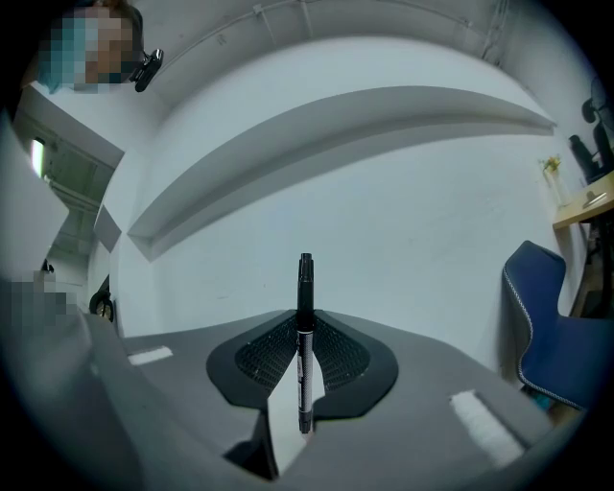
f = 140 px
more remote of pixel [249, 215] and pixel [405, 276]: Pixel [249, 215]
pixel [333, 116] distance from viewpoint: 40.1 cm
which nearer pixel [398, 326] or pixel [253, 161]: Pixel [398, 326]
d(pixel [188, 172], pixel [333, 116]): 55.4 cm
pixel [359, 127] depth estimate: 46.0 cm
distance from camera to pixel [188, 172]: 41.2 cm
